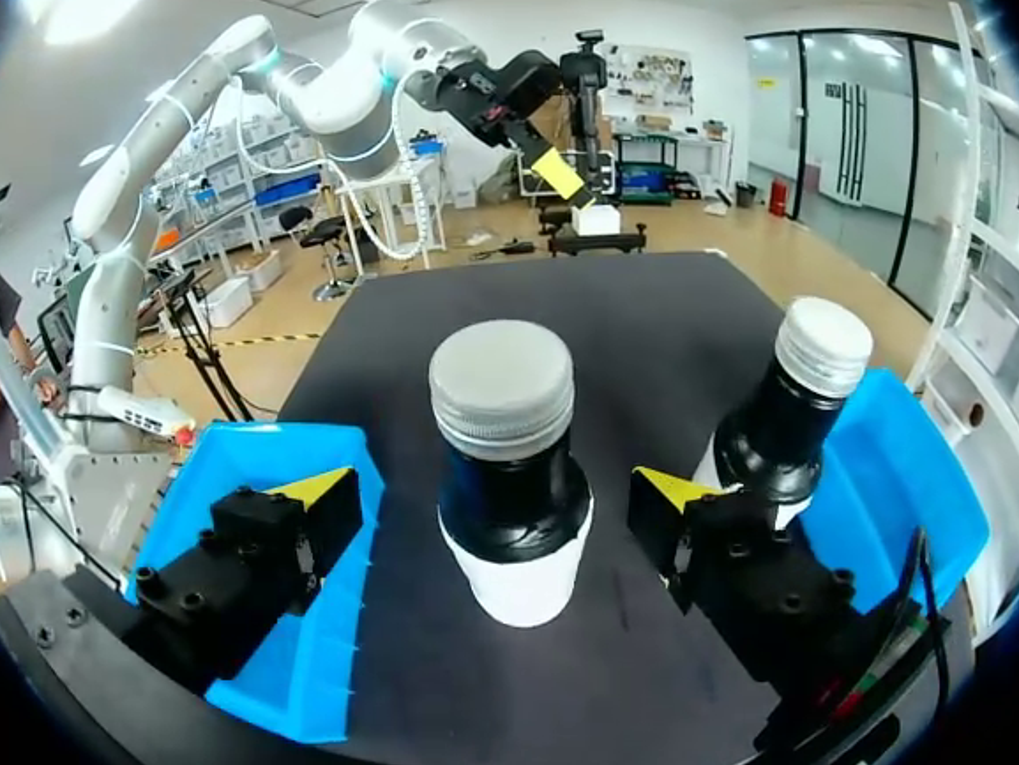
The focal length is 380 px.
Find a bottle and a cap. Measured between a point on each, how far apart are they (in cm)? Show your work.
Bottle: at (518, 504), depth ≈ 10.7 cm
Cap: at (502, 373), depth ≈ 9.4 cm
Difference in the image plane ≈ 4.2 cm
Depth difference = 10.7 - 9.4 = 1.3 cm
Straight-line distance = √(difference in the image plane² + depth difference²) = √(4.2² + 1.3²) = 4.4 cm
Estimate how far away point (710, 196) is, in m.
3.696
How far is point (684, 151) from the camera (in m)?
3.664
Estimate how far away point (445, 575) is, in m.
0.222
